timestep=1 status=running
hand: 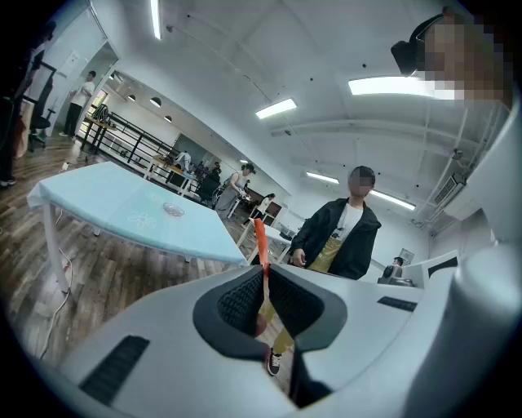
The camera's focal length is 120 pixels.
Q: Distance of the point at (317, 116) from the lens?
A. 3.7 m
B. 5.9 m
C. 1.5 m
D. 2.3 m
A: D.
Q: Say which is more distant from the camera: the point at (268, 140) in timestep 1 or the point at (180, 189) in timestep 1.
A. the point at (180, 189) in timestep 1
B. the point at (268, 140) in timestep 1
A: B.
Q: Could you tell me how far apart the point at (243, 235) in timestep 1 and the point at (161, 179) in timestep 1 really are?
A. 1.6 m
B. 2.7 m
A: B.
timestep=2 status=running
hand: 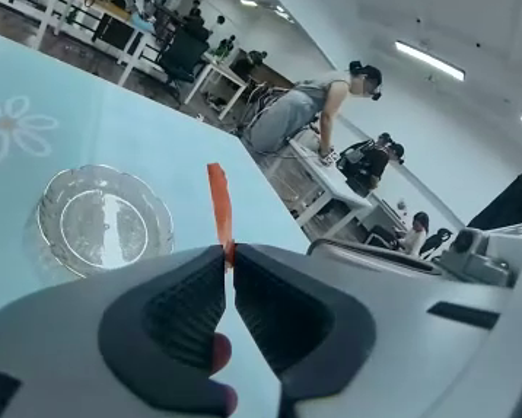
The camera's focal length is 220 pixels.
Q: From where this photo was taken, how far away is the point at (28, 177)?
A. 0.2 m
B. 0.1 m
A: A.
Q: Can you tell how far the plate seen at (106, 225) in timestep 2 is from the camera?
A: 0.2 m
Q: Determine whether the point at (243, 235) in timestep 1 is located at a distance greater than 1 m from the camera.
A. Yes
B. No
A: A.
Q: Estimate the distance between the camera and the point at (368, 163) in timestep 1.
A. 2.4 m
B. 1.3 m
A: A.
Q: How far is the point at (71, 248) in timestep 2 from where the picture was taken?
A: 0.2 m
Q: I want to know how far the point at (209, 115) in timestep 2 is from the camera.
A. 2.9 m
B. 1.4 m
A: A.
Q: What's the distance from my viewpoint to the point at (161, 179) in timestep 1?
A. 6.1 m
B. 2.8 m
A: B.
